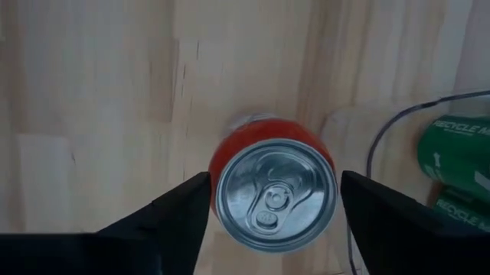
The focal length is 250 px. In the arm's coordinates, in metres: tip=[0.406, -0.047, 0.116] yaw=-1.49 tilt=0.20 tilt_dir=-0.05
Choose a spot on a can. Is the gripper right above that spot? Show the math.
Can: pixel (274, 189)
Going straight down, the gripper lands at: (271, 181)
Gap right in the picture ≈ 0.001 m
Gap up in the picture ≈ -0.003 m
Picture right, in the arm's axes = (cos(yaw), sin(yaw)) = (cos(-1.49), sin(-1.49)) = (0.081, -0.997)
Picture up, in the arm's axes = (-sin(yaw), cos(yaw)) = (0.997, 0.081)
Move = gap right * picture right + gap up * picture up = 0.001 * (0.081, -0.997) + (-0.003) * (0.997, 0.081) = (-0.003, -0.001) m
Target = tip + move = (0.406, -0.047) + (-0.003, -0.001) = (0.403, -0.048) m
Length of the move = sqrt((-0.003)^2 + (-0.001)^2) = 0.003 m
Lined up (within 0.02 m)? 0.003 < 0.02, so yes
